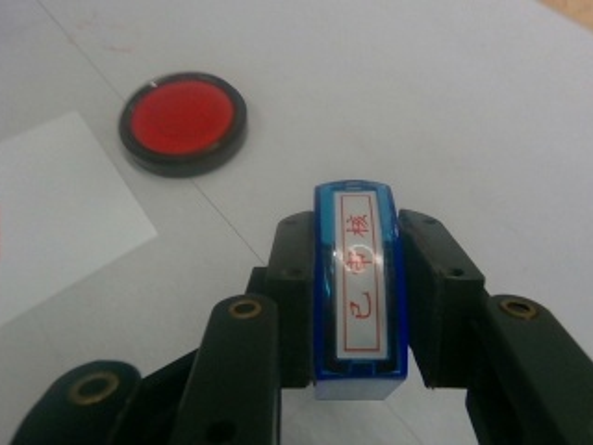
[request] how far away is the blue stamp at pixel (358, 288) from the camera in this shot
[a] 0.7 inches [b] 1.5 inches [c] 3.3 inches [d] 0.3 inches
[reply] [c]
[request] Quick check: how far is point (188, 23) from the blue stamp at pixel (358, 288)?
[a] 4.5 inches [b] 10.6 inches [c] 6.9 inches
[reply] [b]
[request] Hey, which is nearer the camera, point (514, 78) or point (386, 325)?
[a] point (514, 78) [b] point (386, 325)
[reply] [b]
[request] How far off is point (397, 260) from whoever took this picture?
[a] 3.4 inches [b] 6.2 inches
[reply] [a]
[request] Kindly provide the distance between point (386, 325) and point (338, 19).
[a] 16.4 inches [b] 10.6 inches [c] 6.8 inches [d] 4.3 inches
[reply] [b]
